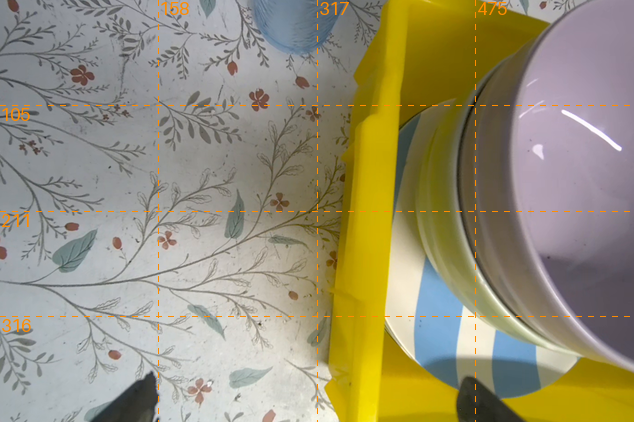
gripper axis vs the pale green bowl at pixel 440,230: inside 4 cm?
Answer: no
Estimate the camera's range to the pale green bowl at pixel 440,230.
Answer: approximately 15.3 cm
